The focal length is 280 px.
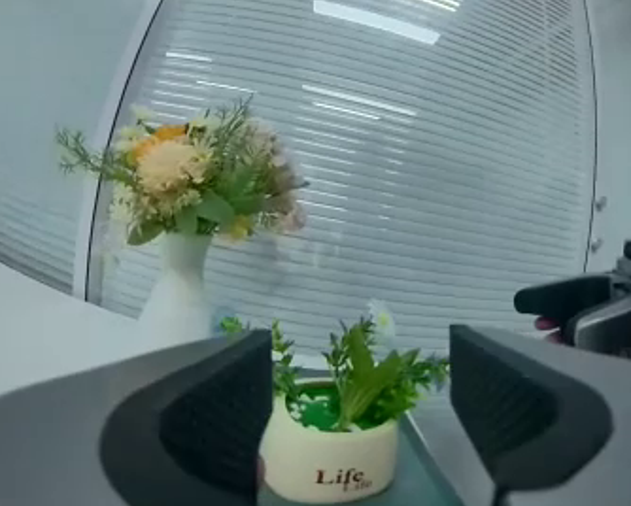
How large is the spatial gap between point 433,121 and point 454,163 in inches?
3.49

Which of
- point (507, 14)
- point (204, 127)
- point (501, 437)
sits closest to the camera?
point (501, 437)

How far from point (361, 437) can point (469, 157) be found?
48.4 centimetres

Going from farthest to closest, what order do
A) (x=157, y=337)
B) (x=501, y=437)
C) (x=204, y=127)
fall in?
(x=157, y=337)
(x=204, y=127)
(x=501, y=437)

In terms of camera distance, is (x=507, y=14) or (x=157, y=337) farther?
(x=507, y=14)

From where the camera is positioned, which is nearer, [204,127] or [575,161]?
[204,127]

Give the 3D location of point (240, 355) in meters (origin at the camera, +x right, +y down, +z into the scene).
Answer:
(-0.020, 0.028, 0.077)

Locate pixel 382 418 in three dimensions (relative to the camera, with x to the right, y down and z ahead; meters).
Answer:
(0.049, 0.133, 0.213)

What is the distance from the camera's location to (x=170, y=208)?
22.6 centimetres

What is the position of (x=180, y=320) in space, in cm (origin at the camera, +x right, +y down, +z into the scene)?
(-13.5, 6.9, 28.3)

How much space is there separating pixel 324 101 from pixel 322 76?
4.9cm

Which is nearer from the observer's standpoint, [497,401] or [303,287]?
[497,401]

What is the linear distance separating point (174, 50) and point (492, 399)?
2.139 ft

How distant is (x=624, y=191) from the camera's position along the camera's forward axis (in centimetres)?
40.1

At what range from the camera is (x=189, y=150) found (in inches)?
9.02

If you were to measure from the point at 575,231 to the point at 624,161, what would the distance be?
0.213 meters

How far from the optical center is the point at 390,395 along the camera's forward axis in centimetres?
20.3

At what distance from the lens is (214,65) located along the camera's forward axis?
44.7cm

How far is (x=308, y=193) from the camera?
1.569 ft

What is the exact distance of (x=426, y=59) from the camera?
43.6 cm

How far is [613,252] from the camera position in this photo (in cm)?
42.8

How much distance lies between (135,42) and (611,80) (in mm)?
1136

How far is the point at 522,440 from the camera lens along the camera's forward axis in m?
0.056
